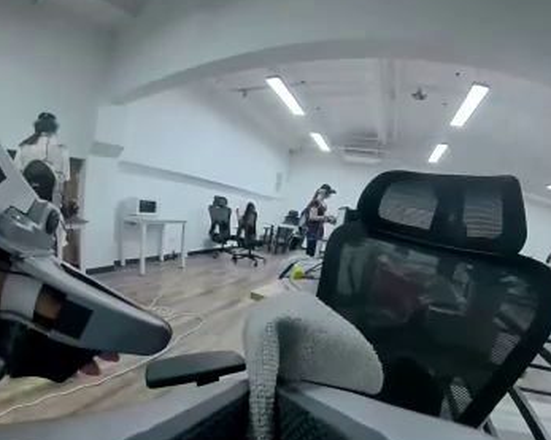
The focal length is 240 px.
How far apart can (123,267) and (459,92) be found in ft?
18.38

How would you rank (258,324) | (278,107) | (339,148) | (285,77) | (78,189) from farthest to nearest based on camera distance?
(339,148) → (278,107) → (285,77) → (78,189) → (258,324)

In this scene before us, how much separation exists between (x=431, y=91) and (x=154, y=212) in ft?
14.85

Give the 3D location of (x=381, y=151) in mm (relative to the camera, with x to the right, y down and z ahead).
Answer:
(2554, -1698, 5571)

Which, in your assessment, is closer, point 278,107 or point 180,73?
point 180,73

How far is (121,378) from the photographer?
1.00 metres

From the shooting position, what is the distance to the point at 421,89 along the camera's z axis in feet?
9.05

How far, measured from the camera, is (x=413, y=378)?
13.82 inches

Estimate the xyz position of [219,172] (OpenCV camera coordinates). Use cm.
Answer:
(-105.9, -93.3, 456.0)

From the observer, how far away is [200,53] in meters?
1.77

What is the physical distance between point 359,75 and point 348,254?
3.86 metres

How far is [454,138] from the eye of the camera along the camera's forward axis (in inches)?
164.57

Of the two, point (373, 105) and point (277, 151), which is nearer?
point (373, 105)

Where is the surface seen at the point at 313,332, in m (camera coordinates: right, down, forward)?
(0.018, 0.051, 0.101)

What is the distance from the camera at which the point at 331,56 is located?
1.53 m

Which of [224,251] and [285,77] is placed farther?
[224,251]

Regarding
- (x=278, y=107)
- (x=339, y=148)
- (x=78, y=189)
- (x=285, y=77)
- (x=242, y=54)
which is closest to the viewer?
(x=242, y=54)

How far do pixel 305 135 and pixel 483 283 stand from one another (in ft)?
20.43

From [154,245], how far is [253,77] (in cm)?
310.2

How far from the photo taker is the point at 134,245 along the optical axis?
10.426 feet

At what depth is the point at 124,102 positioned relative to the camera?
97.43 inches

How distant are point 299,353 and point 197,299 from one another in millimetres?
2543

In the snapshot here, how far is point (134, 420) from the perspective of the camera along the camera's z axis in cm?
4.9
